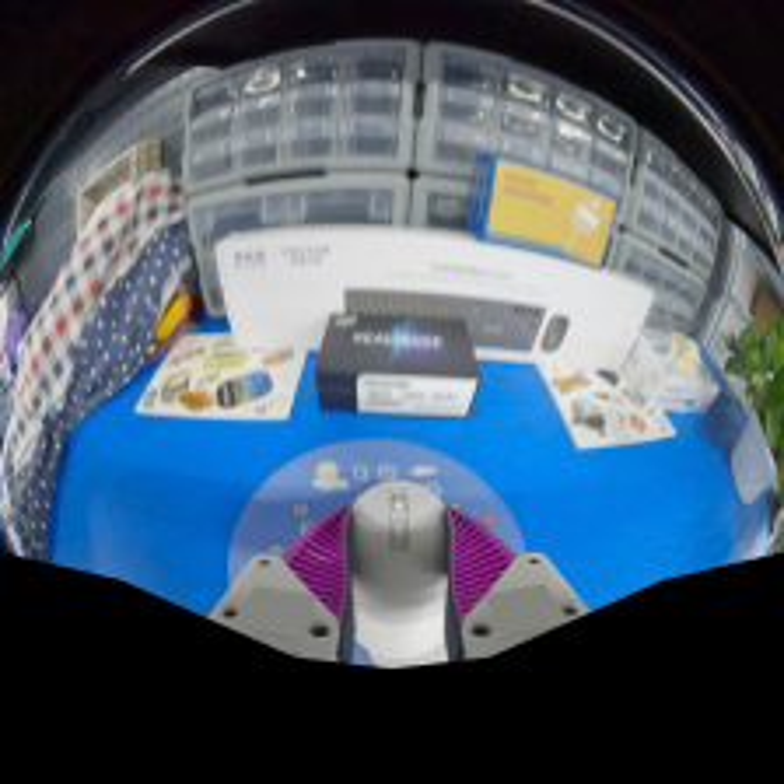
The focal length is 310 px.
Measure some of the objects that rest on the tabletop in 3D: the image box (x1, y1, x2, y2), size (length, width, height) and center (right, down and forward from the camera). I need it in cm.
1. black RealSense box: [315, 315, 480, 416], [14.0, 8.5, 5.2], [0.5, -2.3, 29.4] cm

